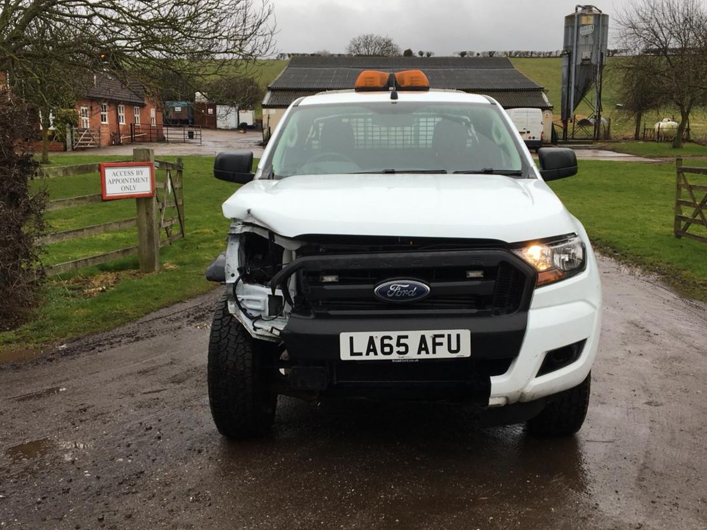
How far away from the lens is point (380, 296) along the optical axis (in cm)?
367

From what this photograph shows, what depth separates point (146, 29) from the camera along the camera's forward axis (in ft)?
63.2

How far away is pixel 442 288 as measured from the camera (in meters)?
3.66

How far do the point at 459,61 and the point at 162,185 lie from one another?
57.1 meters

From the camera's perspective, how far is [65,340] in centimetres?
727

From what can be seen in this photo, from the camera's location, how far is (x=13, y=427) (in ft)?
16.0

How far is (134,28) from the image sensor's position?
63.2ft

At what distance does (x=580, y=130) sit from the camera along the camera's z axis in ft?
204

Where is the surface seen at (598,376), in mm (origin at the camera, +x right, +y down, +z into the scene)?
(1847, 846, 5738)

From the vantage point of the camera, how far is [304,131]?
17.8 ft

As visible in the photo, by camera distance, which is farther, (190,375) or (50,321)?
(50,321)

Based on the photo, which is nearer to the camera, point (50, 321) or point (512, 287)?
point (512, 287)

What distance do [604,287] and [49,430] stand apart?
275 inches

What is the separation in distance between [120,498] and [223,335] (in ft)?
3.22

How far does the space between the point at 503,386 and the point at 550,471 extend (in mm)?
684

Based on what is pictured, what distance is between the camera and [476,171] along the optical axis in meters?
5.04

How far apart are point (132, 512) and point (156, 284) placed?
6451 mm

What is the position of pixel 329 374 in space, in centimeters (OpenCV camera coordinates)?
(-12, 54, 376)

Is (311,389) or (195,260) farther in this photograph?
(195,260)

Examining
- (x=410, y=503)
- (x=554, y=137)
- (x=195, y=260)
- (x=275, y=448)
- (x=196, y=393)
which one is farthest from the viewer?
(x=554, y=137)

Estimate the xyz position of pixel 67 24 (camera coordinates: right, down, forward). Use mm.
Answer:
(-6918, -5832, 19120)

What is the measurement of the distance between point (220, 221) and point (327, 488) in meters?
13.2

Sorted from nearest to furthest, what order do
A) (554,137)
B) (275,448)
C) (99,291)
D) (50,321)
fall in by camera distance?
(275,448) < (50,321) < (99,291) < (554,137)
